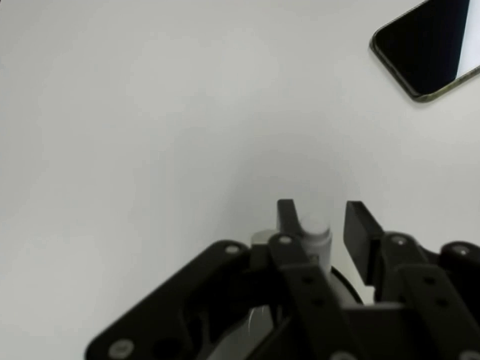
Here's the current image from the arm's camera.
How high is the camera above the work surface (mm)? 283
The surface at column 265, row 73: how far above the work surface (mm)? 0
